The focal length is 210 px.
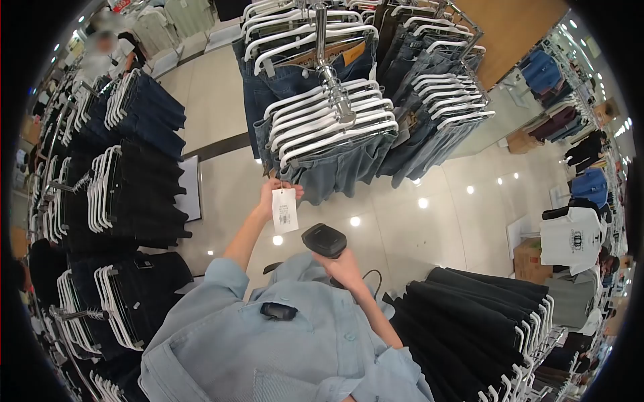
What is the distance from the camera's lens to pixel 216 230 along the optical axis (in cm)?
148.3

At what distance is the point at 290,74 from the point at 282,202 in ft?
1.22

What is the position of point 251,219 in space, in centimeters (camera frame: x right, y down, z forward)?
(-19.0, 2.6, 49.8)

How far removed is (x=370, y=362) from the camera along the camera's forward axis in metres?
0.22

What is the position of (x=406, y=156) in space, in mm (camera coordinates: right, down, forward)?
(354, -236, 857)

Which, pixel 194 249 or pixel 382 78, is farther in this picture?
pixel 194 249

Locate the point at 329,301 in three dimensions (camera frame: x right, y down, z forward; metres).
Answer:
(0.005, 0.177, 0.371)

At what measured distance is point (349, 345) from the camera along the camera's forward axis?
0.794 ft

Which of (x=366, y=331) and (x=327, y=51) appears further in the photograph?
(x=327, y=51)

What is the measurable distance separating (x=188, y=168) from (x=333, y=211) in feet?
4.42

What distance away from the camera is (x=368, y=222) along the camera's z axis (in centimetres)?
164.0

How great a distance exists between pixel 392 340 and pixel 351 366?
27.1cm

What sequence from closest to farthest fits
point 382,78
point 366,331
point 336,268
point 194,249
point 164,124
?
point 366,331 < point 336,268 < point 382,78 < point 164,124 < point 194,249

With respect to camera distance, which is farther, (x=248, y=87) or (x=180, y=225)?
(x=180, y=225)

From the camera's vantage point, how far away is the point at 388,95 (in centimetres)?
71.1

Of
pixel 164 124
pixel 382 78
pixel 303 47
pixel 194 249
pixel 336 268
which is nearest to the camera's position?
pixel 336 268

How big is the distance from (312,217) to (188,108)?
1.71 m

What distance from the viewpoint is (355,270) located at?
1.427ft

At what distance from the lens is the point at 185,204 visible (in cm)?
149.2

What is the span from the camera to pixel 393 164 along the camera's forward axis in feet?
3.26

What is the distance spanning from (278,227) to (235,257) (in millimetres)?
177

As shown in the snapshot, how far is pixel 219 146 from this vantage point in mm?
1770

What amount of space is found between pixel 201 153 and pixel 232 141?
13.59 inches
